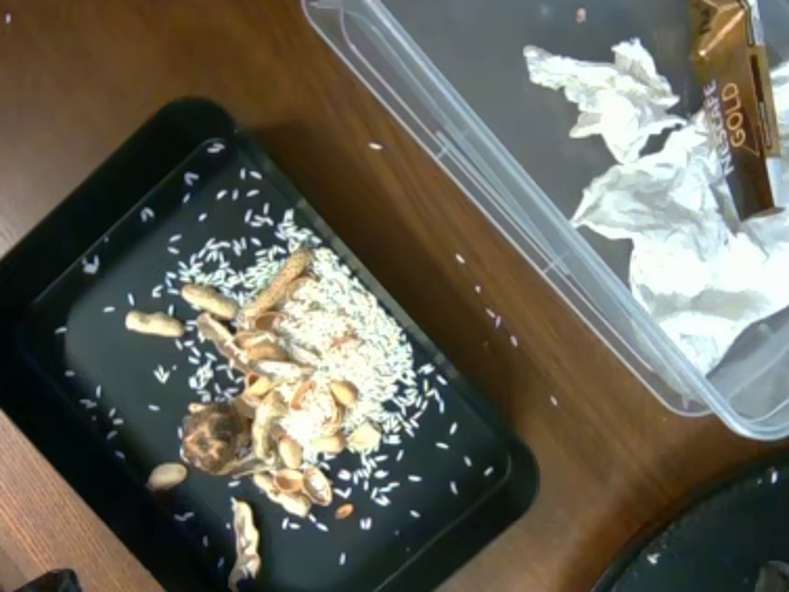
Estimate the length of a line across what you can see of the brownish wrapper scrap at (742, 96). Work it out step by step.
Physical span ~ 3.3 cm
Edge pixels: (705, 105), (770, 91)
Apparent span = sqrt((770 - 705)**2 + (105 - 91)**2) = 66 px
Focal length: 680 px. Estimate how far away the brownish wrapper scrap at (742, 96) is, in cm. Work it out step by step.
Distance from the camera = focal length * physical span / apparent span = 680 * 3.3 / 66 = 34.0 cm
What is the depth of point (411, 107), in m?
0.37
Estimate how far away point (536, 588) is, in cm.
38.3
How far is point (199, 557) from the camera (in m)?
0.38
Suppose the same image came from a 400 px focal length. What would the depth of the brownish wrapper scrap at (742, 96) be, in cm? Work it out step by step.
Distance from the camera = focal length * physical span / apparent span = 400 * 3.3 / 66 = 20.0 cm
